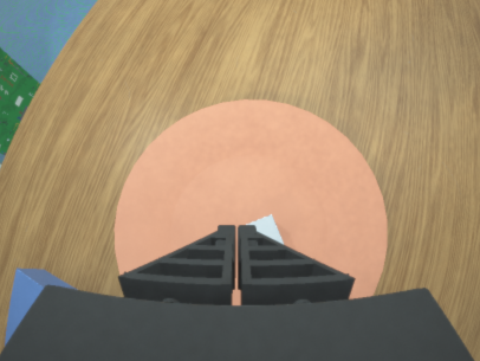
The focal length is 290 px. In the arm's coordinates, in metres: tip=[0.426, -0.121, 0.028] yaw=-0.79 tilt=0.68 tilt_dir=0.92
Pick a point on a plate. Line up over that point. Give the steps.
Plate: at (253, 182)
Going straight down, the gripper lands at: (250, 245)
Offset right in the image ~ 0.001 m
Offset up in the image ~ 0.057 m
Image right, in the arm's axes = (cos(yaw), sin(yaw)) = (cos(-0.79), sin(-0.79)) = (0.704, -0.710)
Image up, in the arm's axes = (-sin(yaw), cos(yaw)) = (0.710, 0.704)
Move = offset right * image right + offset up * image up = 0.001 * (0.704, -0.710) + 0.057 * (0.710, 0.704) = (0.041, 0.039) m
Goal = tip + move = (0.426, -0.121) + (0.041, 0.039) = (0.467, -0.082) m
Distance to move = sqrt(0.041**2 + 0.039**2) = 0.057 m
Lined up before the move (within 0.02 m)? 0.057 >= 0.02, so no
